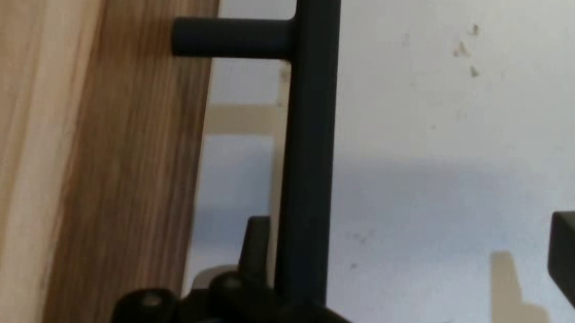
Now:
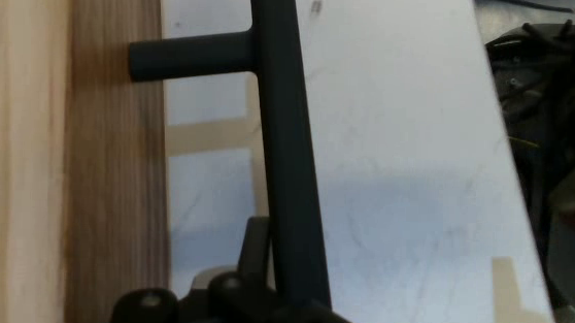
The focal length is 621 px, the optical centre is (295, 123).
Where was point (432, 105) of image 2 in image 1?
out of view
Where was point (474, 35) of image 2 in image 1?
out of view
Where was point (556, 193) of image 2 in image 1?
out of view
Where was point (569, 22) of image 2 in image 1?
out of view
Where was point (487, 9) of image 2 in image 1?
out of view
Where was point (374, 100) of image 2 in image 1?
out of view
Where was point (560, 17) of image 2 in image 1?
out of view
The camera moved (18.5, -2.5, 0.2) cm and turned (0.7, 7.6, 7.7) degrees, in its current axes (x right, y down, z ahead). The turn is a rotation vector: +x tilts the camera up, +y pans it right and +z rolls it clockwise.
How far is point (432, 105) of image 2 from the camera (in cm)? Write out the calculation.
In image 1: out of view, so can't triangulate
Depth by eye ~ 26.1 cm
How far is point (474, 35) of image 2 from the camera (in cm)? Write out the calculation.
In image 1: out of view, so can't triangulate
Depth by eye ~ 27.3 cm
